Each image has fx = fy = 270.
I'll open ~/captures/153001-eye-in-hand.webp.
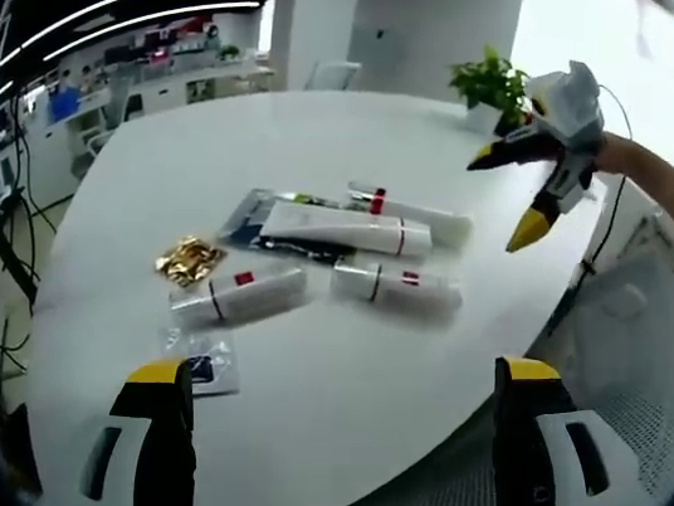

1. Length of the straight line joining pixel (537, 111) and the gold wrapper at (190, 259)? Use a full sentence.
In the real scene, pixel (537, 111) and the gold wrapper at (190, 259) are separated by 393mm, point to point.
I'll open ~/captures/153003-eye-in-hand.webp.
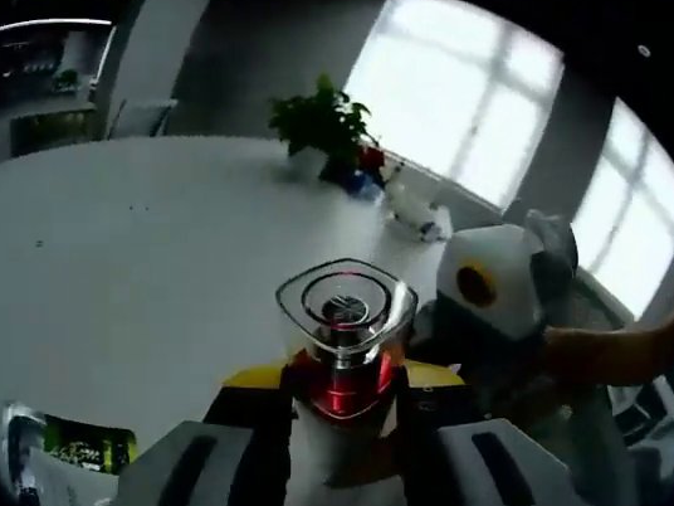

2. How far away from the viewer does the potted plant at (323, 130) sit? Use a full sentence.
In this image, the depth of the potted plant at (323, 130) is roughly 808mm.
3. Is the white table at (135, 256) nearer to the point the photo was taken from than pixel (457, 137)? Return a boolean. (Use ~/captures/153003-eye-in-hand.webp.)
true
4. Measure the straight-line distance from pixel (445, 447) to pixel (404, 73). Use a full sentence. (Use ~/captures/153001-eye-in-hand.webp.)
The actual distance between pixel (445, 447) and pixel (404, 73) is close to 3224mm.
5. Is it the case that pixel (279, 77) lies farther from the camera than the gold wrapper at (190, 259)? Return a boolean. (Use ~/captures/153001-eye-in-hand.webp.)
true
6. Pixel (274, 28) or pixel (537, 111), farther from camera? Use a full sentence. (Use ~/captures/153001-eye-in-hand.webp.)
Between pixel (274, 28) and pixel (537, 111), the more distant from the lens is pixel (274, 28).
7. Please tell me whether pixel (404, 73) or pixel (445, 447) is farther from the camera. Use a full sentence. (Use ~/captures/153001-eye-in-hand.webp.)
Between pixel (404, 73) and pixel (445, 447), the greater distance from the camera belongs to pixel (404, 73).
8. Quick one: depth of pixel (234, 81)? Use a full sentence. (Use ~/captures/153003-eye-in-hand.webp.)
Pixel (234, 81) sits 2220mm from the camera.
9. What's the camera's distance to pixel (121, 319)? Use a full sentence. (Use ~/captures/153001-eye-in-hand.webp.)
The distance from the camera to pixel (121, 319) comes out to 190mm.
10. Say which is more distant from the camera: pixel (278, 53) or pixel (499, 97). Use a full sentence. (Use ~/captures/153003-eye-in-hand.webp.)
For pixel (278, 53) versus pixel (499, 97), the deeper object is pixel (278, 53).
